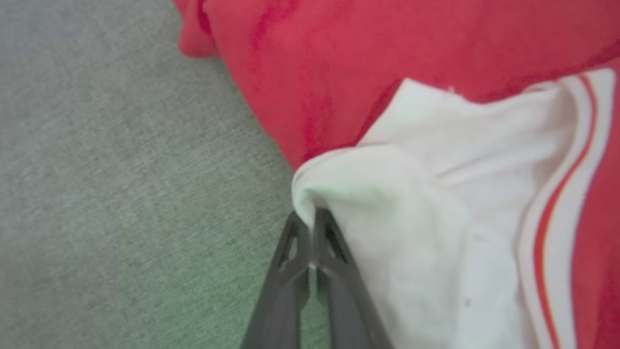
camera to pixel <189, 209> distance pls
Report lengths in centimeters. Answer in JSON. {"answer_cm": 11.2}
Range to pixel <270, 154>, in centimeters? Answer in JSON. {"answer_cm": 11.2}
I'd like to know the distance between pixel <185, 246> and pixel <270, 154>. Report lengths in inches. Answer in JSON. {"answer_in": 1.9}
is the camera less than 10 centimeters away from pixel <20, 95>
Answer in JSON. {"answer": false}
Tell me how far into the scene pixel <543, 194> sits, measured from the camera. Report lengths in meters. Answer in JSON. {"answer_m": 0.096}
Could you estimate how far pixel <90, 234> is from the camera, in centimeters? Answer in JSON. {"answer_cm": 11.5}
